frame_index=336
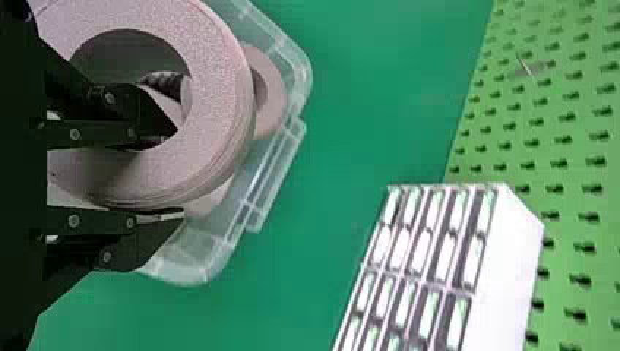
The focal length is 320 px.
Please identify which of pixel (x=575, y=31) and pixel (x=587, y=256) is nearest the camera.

That's pixel (x=587, y=256).

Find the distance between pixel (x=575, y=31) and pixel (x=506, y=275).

About 0.570 m, straight-line.

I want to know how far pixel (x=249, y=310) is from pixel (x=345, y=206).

It's about 0.237 m.

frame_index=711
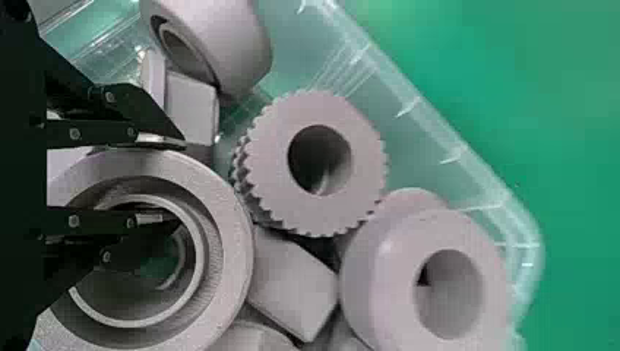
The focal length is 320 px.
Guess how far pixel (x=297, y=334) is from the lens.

Depth: 0.215 m.

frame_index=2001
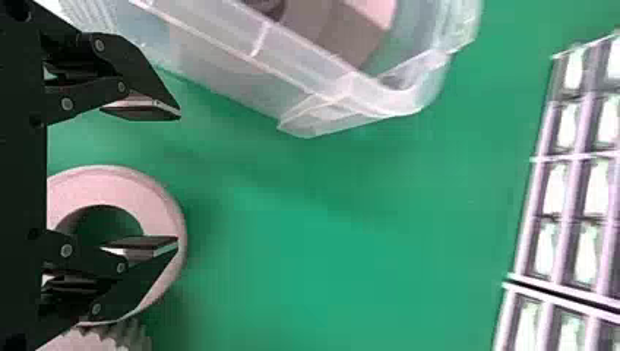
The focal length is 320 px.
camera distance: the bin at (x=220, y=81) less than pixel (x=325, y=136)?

yes

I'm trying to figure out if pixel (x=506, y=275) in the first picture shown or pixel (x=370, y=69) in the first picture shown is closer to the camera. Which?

Pixel (x=506, y=275) in the first picture shown, it seems.

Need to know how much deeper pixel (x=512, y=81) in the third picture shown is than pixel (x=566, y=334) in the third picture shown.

About 0.093 m.

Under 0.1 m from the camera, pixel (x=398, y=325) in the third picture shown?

no

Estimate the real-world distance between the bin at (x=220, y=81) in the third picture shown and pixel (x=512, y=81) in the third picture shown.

Roughly 0.391 m in a straight line.

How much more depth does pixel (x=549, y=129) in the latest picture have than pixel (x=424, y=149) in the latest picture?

Pixel (x=549, y=129) in the latest picture is farther by 0.064 m.

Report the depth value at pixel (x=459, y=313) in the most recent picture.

Around 0.373 m.

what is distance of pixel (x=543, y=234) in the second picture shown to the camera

The camera is 0.421 m from pixel (x=543, y=234) in the second picture shown.

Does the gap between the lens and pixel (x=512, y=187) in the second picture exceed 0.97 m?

no

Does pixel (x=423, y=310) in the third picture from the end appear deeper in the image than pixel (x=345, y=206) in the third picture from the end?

no

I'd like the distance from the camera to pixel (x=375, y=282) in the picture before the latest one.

Estimated at 0.170 m.

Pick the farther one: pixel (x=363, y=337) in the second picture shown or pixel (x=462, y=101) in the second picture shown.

Pixel (x=462, y=101) in the second picture shown is the more distant one.

